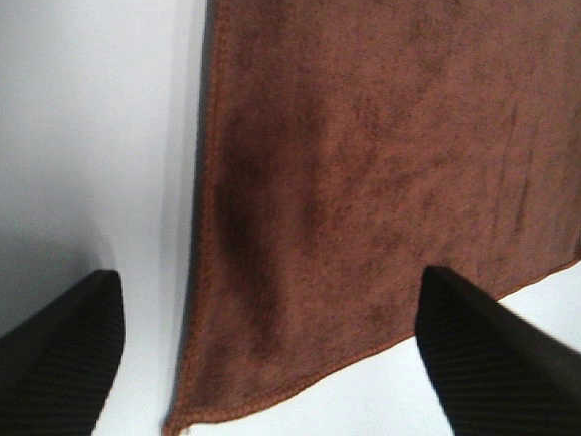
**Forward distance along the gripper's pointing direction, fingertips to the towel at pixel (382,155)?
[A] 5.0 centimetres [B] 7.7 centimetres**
[B]

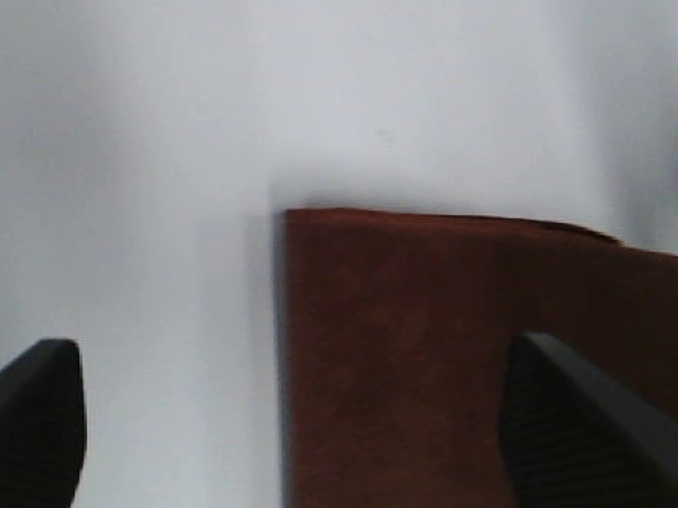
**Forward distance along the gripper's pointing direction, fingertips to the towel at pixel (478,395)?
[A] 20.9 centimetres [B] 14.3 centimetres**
[B]

